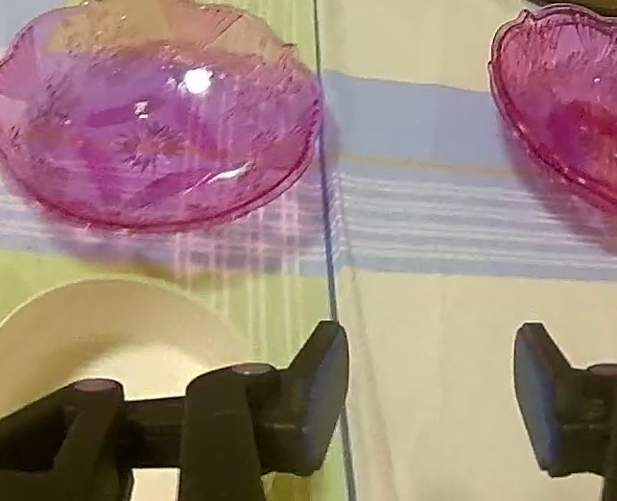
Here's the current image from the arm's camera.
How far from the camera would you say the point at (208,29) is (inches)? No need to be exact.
16 inches
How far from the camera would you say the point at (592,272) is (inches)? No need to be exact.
15 inches
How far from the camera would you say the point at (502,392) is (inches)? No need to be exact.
13 inches
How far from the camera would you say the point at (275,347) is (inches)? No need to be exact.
13 inches
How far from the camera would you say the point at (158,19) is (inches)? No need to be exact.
16 inches
